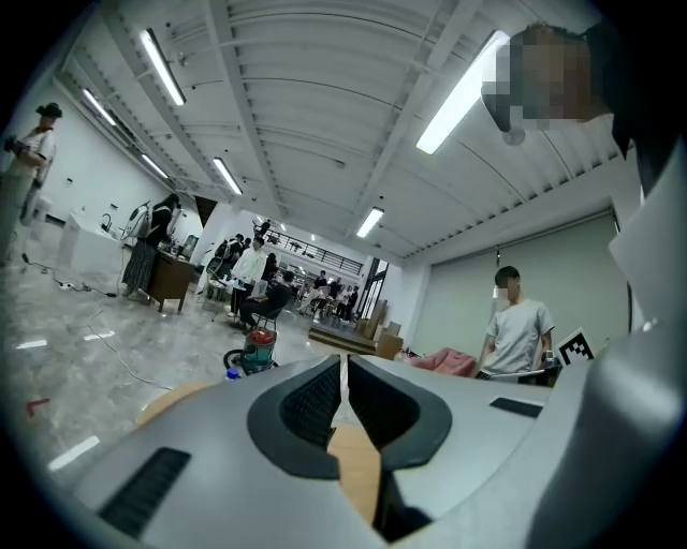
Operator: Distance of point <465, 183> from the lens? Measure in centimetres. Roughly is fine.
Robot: 163
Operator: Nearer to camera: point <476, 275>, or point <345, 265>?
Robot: point <476, 275>
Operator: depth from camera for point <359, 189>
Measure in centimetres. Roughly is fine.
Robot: 254
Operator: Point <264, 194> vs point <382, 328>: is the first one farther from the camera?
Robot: no
